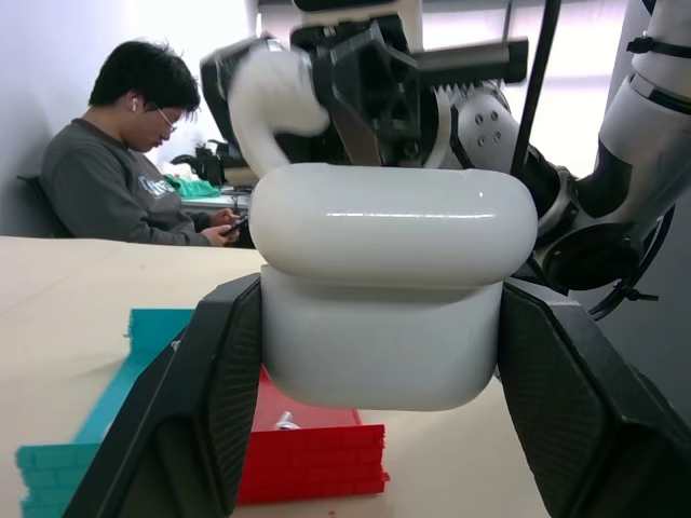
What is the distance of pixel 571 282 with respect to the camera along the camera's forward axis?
1.026 feet

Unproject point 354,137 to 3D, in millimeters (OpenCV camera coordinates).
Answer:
(3, -36, 126)

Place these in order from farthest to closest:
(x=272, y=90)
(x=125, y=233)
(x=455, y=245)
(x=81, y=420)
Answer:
(x=125, y=233) > (x=81, y=420) > (x=272, y=90) > (x=455, y=245)

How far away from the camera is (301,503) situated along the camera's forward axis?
0.20 m

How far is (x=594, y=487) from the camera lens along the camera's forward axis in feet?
0.20

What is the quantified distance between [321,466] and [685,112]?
27.5 centimetres

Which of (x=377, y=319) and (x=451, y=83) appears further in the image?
(x=451, y=83)

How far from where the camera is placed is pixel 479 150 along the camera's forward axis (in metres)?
0.25

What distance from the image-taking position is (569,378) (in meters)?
0.06

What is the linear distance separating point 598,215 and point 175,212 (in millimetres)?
945

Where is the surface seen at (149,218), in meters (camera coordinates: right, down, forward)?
(-0.438, -0.092, 0.956)

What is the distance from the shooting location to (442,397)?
0.09 metres

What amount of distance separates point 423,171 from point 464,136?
0.18 meters

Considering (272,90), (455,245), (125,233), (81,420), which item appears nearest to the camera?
(455,245)

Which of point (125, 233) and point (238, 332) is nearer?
point (238, 332)

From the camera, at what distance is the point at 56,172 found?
87.3cm

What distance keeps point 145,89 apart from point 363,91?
99.9 centimetres

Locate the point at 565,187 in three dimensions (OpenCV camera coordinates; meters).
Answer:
(0.153, -0.050, 0.291)

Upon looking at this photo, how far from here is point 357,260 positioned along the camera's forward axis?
75 millimetres

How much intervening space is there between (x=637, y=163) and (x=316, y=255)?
0.900ft

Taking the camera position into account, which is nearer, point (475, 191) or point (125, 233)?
point (475, 191)

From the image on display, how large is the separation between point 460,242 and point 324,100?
66 mm

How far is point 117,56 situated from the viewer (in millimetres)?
946
